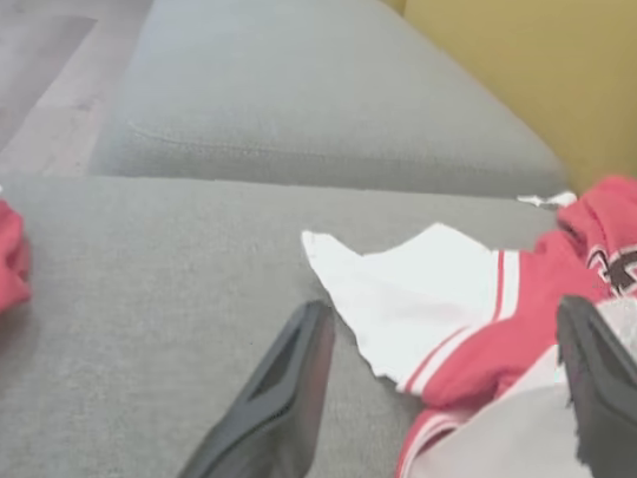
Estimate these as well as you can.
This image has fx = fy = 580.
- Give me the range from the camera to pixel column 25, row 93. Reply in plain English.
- The z-distance from the camera to pixel column 25, row 93 is 1.56 m.
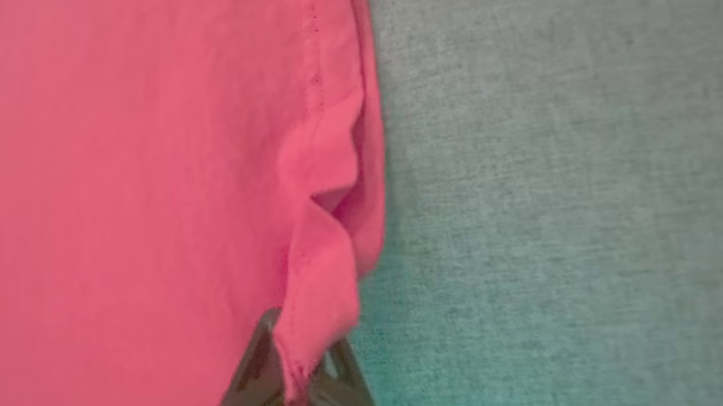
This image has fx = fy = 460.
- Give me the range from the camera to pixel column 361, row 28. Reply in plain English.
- The z-distance from the camera to pixel column 361, row 28 is 0.15 m.
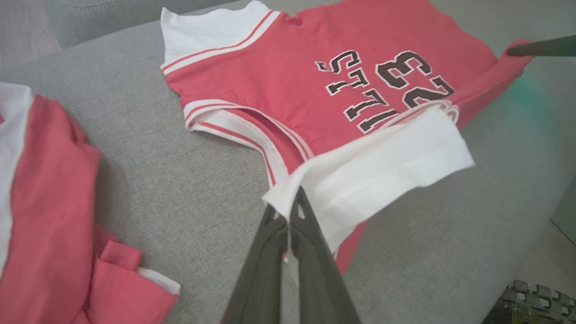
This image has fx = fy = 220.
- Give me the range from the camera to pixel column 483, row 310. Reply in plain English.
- The z-distance from the camera to pixel column 483, row 310 is 0.19 m.
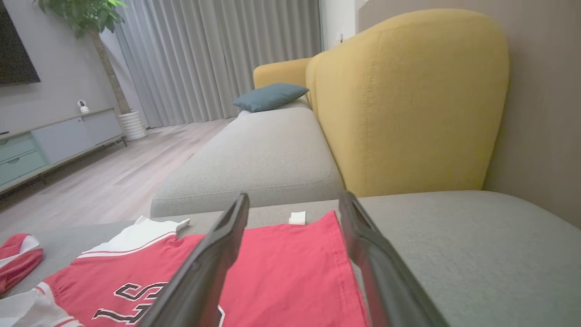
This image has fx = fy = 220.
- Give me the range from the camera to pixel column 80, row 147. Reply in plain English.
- The z-distance from the camera to pixel column 80, row 147 is 2.18 m.
